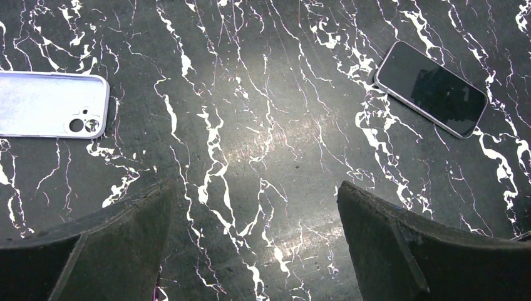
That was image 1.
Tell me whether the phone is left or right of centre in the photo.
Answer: right
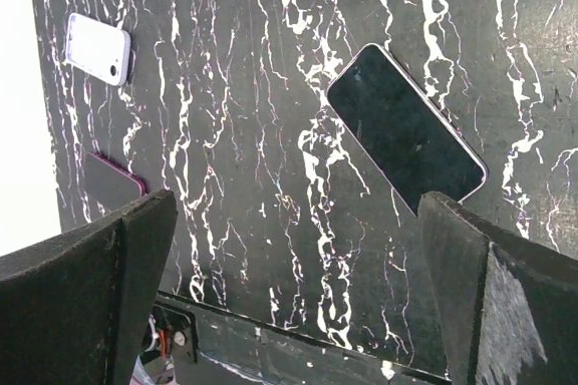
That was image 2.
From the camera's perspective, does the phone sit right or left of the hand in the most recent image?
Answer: right
